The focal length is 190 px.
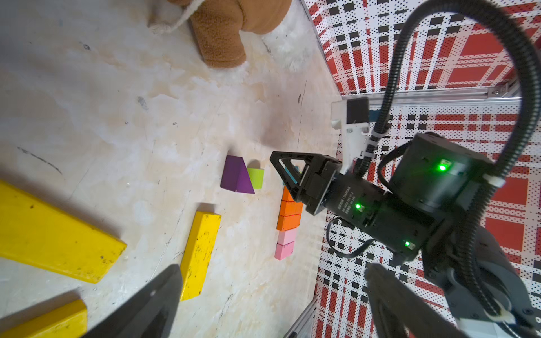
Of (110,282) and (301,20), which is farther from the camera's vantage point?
(301,20)

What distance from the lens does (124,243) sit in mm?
154

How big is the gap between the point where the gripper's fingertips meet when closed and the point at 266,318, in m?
0.399

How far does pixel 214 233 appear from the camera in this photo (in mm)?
232

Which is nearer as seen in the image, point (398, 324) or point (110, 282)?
point (398, 324)

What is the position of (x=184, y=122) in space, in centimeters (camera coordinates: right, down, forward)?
(-9.2, -4.3, 19.7)

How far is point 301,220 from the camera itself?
0.511 meters

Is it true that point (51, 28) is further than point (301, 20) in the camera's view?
No

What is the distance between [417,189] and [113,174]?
0.896 ft

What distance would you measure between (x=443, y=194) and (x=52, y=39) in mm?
316

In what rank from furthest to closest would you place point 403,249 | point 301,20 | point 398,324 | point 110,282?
point 301,20 > point 403,249 > point 110,282 > point 398,324

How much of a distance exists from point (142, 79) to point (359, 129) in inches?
9.29

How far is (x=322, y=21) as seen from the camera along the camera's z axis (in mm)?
467

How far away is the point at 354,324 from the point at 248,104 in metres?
0.784

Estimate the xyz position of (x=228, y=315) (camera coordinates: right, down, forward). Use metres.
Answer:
(-0.070, 0.217, 0.297)

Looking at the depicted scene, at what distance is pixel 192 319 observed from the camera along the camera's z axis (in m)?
0.239

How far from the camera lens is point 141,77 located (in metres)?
0.160

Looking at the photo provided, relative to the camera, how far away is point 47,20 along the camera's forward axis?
115 millimetres

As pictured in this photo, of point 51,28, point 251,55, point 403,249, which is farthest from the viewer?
point 251,55

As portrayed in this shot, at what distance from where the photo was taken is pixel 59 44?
12.0cm

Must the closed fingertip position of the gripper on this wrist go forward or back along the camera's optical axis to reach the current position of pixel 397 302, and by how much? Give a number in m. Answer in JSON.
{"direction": "back", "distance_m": 0.025}

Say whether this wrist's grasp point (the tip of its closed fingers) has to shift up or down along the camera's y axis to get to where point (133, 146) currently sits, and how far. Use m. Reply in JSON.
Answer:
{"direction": "up", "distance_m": 0.067}

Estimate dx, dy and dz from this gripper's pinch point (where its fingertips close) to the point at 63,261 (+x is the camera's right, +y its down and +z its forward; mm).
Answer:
(-140, 8, 31)

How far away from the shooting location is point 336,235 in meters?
0.732

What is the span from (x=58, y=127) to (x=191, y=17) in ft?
0.426

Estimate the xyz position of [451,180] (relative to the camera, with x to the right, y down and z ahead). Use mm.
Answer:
(159, 11, 170)

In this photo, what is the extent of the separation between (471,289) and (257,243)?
26.9cm
